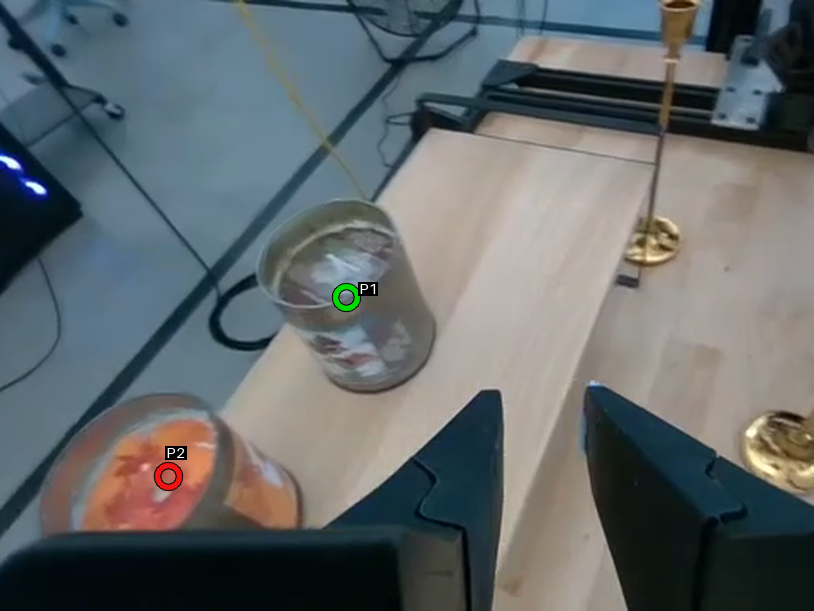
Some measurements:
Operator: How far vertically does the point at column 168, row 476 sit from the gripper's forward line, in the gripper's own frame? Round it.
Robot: 10 centimeters down
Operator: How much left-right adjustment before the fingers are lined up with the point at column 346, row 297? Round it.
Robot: 8 centimeters left
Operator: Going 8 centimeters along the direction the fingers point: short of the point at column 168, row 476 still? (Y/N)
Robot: Y
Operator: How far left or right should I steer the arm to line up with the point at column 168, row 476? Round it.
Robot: 15 centimeters left
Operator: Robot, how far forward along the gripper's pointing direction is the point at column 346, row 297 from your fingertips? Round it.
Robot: About 16 centimeters
